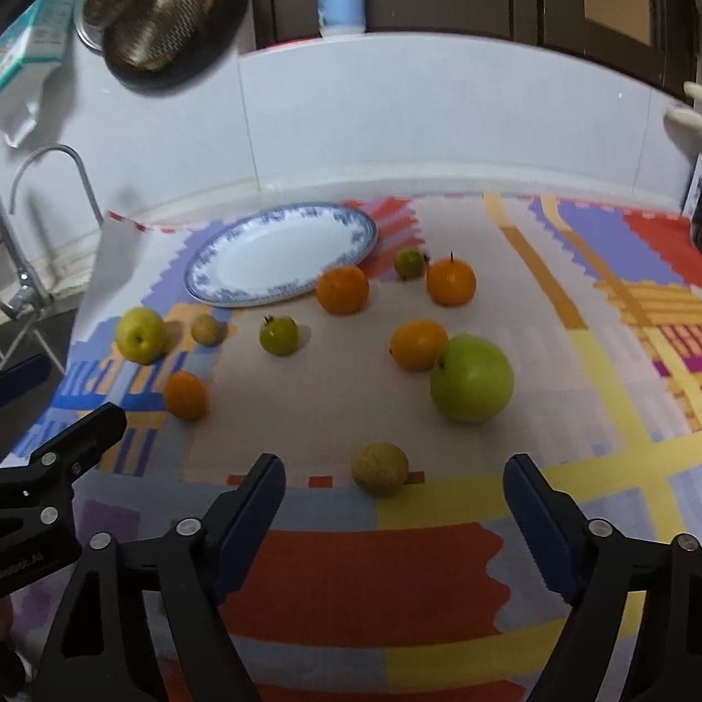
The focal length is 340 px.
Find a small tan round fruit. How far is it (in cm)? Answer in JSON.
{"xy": [380, 469], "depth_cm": 15.6}
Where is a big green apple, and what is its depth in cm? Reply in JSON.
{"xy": [471, 378], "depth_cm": 16.9}
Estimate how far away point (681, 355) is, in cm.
22.5
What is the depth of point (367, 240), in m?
0.327
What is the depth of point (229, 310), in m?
0.279
